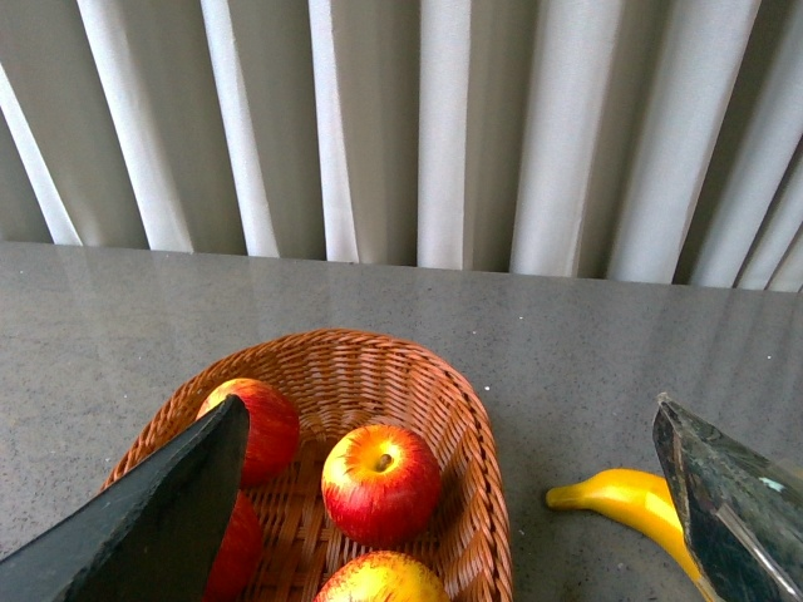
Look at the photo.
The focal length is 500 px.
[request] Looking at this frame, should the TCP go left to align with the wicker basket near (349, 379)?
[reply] yep
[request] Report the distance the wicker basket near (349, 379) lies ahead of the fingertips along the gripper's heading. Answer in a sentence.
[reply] I'd say 0.268 m.
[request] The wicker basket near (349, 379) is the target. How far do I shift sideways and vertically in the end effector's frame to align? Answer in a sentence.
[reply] In the gripper's frame, pointing the fingers straight at the wicker basket near (349, 379) calls for a shift of 0.053 m to the left and 0.201 m down.
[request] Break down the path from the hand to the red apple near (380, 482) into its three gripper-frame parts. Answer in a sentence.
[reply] The move is 0.020 m to the left, 0.159 m down and 0.120 m forward.
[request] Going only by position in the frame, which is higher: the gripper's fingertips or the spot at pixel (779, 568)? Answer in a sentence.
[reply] In the frame, the gripper's fingertips appear higher than the spot at pixel (779, 568).
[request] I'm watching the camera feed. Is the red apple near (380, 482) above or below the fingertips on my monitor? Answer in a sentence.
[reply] In the shot, the red apple near (380, 482) is below the fingertips.
